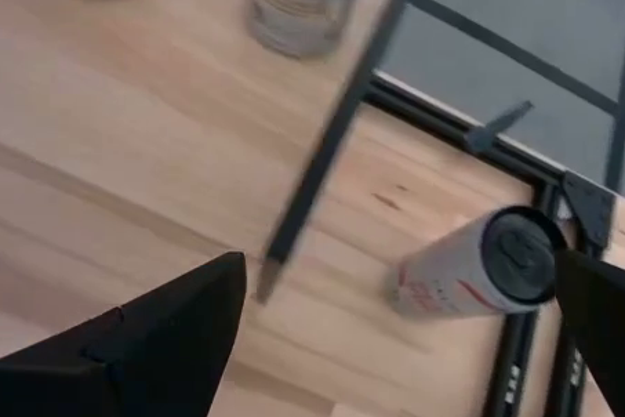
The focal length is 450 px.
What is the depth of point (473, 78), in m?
1.59
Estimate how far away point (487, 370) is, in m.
0.37
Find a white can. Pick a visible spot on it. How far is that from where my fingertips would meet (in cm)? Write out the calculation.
Where the fingertips would meet: at (406, 267), depth ≈ 10.9 cm
White can: at (482, 272), depth ≈ 23.2 cm
Forward = object depth - fingertip depth = 23.2 - 10.9 = 12.3 cm
Right of the fingertips ≈ 5.1 cm
Down from the fingertips ≈ 2.4 cm
Distance = sqrt(forward^2 + right^2 + down^2) = sqrt(12.3^2 + 5.1^2 + 2.4^2) = 13.5 cm
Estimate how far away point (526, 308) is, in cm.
23.7
